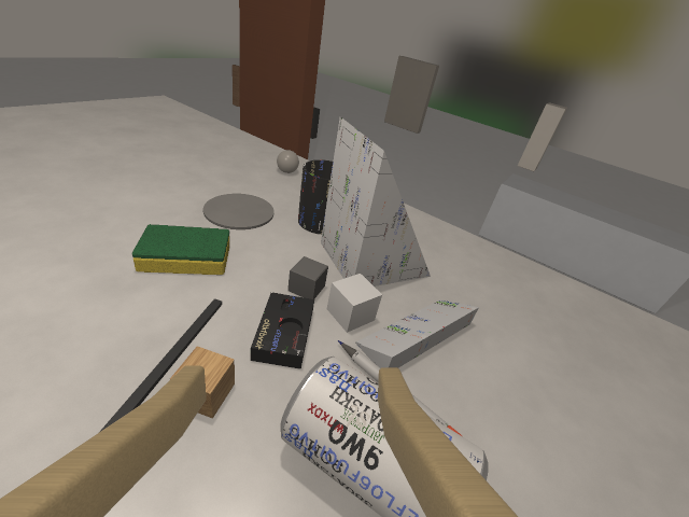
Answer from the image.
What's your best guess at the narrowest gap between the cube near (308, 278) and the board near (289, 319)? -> 1.4 cm
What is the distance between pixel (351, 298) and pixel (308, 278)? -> 5.4 cm
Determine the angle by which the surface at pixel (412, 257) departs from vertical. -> 0 degrees
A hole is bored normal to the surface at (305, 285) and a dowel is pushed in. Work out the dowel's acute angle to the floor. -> 0 degrees
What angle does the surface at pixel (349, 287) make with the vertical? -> 90 degrees
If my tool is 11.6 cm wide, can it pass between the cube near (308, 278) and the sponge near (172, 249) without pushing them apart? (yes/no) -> no
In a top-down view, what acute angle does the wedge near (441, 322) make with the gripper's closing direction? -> 37 degrees
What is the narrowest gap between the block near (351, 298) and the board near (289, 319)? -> 1.6 cm
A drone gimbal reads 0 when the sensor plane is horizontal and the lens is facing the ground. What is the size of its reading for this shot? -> 55 degrees
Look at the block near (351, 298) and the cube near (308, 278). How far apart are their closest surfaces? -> 1.8 cm
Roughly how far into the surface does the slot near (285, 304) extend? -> 0.6 cm
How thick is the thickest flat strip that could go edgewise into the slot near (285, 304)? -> 0.8 cm
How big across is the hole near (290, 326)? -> 2.3 cm
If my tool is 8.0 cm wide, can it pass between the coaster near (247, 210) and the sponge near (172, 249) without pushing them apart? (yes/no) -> no
